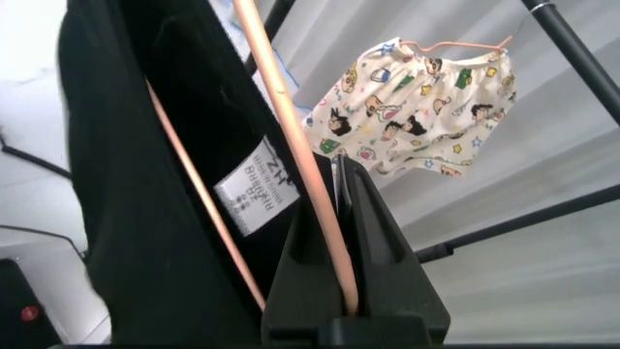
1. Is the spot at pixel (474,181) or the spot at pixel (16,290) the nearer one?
the spot at pixel (16,290)
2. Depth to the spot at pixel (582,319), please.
~105.6cm
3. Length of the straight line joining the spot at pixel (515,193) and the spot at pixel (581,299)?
~40.8cm
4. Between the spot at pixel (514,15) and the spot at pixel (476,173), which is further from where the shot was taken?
the spot at pixel (476,173)
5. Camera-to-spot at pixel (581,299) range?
~104.5cm
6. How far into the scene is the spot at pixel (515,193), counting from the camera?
~109.3cm
